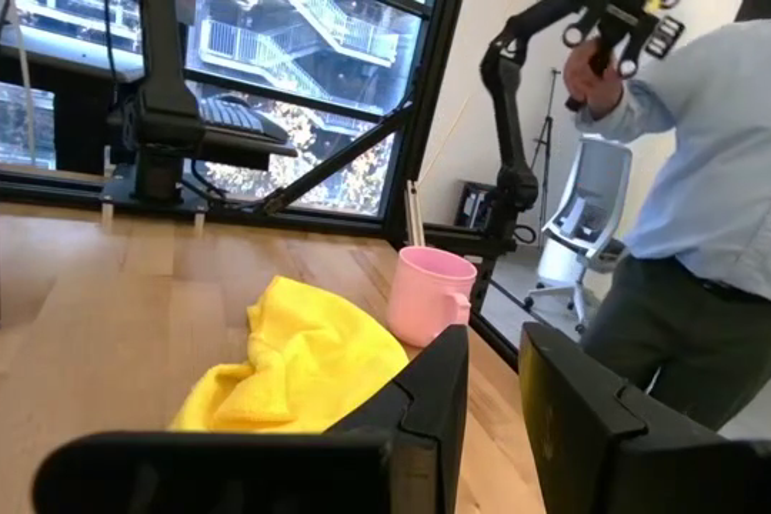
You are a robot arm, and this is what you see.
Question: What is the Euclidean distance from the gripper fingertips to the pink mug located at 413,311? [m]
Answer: The pink mug located at 413,311 is 0.380 m away.

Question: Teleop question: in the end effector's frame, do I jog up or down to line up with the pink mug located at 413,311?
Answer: It's down in the gripper's frame.

